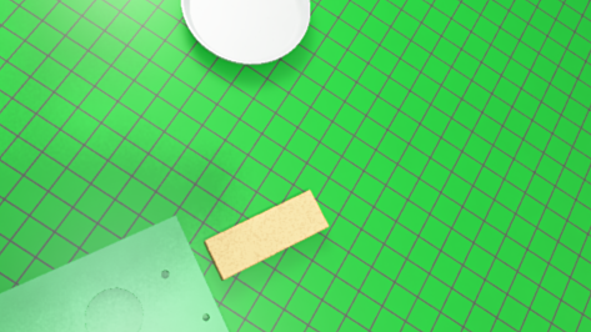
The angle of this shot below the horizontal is 70 deg.
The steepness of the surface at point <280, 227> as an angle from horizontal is 0 deg.
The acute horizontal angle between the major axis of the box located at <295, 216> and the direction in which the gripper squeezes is 26 deg.
